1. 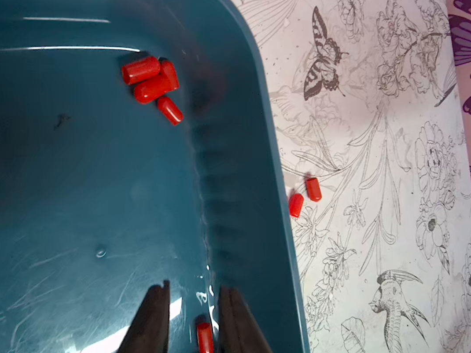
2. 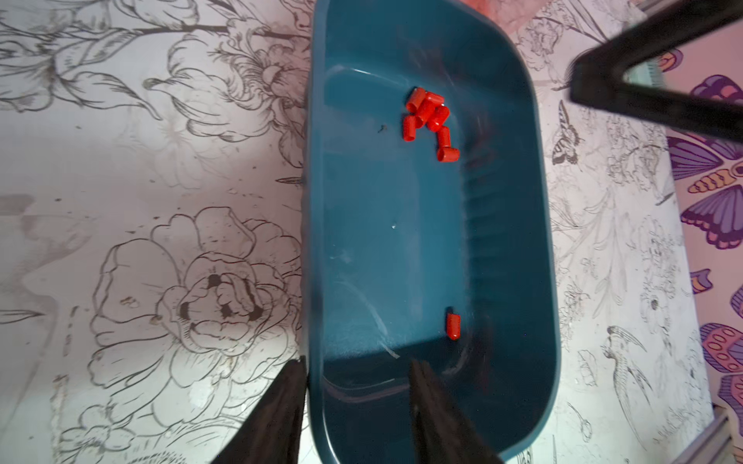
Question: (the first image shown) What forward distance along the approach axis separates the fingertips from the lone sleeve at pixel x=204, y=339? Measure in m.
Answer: 0.052 meters

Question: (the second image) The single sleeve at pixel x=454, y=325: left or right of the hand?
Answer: right

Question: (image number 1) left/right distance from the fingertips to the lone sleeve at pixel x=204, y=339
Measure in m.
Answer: right 0.006 meters

